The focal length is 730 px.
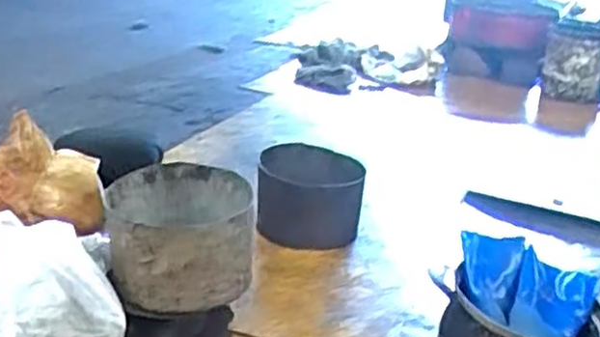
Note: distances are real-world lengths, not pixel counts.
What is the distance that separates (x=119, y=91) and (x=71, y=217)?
133.0 centimetres

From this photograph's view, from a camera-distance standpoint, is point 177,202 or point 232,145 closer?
point 177,202

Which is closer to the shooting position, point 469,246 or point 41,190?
point 469,246

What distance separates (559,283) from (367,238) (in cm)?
78.1

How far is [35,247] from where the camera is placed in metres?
1.227

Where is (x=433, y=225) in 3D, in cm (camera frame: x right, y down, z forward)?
(35.2, 15.0, 193.6)

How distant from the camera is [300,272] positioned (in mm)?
1671

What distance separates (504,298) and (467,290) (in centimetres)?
5.7

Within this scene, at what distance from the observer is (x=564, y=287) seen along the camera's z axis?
1124mm

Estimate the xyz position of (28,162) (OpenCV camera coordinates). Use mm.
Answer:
(-494, -11, 1330)

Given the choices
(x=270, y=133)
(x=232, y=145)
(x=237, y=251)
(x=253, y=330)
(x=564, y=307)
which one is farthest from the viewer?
(x=270, y=133)

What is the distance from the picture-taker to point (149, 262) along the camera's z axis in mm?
1279

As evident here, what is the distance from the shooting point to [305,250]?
1.766 metres

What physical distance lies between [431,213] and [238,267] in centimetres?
80.9

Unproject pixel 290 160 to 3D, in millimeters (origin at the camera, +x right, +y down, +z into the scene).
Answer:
(-22, -19, 1794)

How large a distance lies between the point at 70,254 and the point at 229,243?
274 mm

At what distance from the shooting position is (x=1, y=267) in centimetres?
115.7

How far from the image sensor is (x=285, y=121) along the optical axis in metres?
2.713

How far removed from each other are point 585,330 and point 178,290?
667 millimetres

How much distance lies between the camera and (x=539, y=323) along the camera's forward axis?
1.091 m

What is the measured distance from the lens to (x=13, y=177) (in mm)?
1272

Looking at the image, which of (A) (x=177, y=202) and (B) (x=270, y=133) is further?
(B) (x=270, y=133)

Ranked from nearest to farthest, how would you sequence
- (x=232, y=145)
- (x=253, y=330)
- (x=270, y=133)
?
(x=253, y=330) → (x=232, y=145) → (x=270, y=133)
